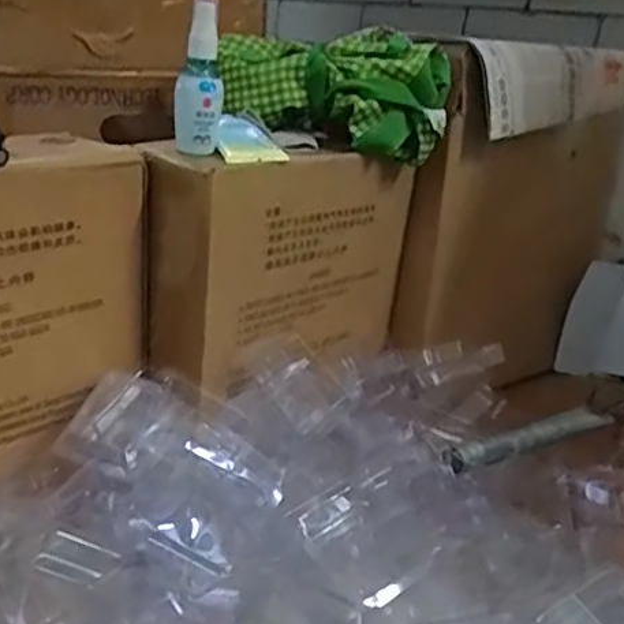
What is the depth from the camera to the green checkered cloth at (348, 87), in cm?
73.1
